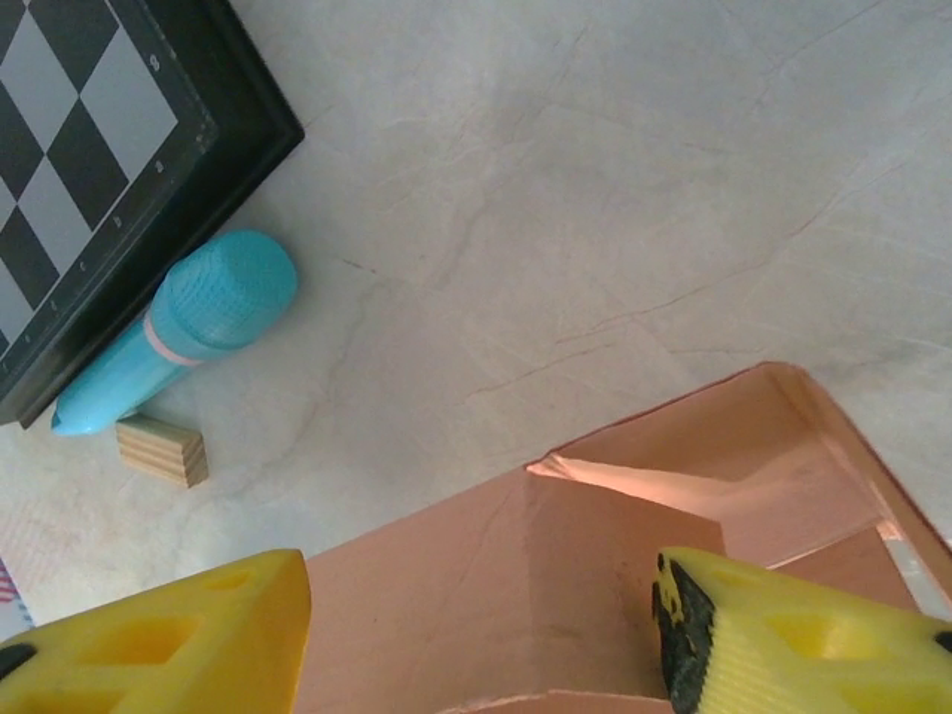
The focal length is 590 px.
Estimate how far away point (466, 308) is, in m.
0.23
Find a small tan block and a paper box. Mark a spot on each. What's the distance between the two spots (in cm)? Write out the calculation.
Small tan block: at (164, 449), depth ~ 32.9 cm
Paper box: at (500, 601), depth ~ 9.3 cm
Difference in the image plane ~ 17.8 cm
Depth difference = 32.9 - 9.3 = 23.6 cm
Total distance = sqrt(difference in the image plane**2 + depth difference**2) = sqrt(17.8**2 + 23.6**2) = 29.6 cm
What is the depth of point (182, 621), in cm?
7.0
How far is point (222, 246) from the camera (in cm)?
22.8
